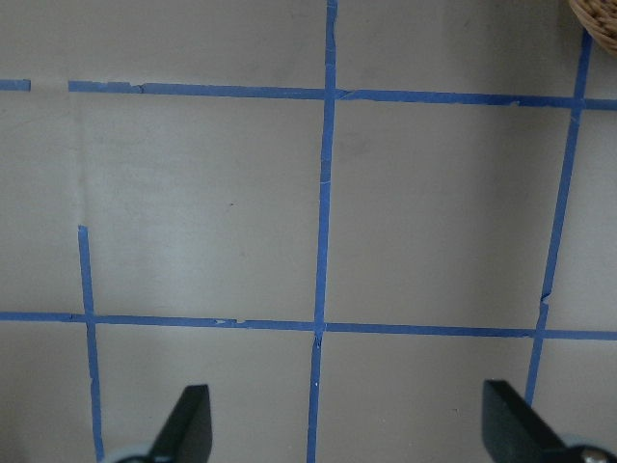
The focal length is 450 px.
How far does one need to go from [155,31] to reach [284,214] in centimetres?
20.8

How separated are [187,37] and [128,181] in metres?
0.150

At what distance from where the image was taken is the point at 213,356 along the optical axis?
488mm

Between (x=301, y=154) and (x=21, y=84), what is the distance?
10.79 inches

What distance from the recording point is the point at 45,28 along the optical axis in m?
0.413

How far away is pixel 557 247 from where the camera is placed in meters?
0.457

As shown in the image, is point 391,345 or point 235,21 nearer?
point 235,21

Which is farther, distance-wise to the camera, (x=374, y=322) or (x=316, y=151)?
(x=374, y=322)

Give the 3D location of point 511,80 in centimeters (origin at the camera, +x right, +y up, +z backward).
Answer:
(18.8, 14.1, -41.9)

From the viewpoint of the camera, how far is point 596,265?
0.461 meters

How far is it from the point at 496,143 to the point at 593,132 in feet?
0.308

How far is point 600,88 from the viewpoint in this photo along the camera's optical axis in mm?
420

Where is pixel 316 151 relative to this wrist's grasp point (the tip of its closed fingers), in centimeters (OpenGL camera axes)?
(-0.6, 13.5, -27.6)

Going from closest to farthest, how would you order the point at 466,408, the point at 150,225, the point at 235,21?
the point at 235,21 < the point at 150,225 < the point at 466,408

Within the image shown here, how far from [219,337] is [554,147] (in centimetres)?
39.0

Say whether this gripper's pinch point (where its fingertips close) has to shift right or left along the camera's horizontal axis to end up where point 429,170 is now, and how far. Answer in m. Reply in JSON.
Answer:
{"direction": "right", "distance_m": 0.105}

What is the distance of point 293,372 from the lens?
492 millimetres

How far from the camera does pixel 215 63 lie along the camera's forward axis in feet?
1.371

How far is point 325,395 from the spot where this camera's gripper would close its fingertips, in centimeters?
36.0

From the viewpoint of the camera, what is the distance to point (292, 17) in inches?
16.06

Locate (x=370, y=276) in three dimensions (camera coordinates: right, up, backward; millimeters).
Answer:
(62, -46, -465)

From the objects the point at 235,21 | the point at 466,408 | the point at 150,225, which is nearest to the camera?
the point at 235,21

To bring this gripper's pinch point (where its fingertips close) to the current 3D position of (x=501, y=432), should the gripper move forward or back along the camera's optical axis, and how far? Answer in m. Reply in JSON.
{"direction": "back", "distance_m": 0.030}

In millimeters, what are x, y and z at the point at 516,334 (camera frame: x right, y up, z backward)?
(220, -110, -479)

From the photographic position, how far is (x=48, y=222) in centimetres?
45.6

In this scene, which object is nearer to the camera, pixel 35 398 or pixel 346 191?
pixel 346 191

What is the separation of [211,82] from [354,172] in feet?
0.524
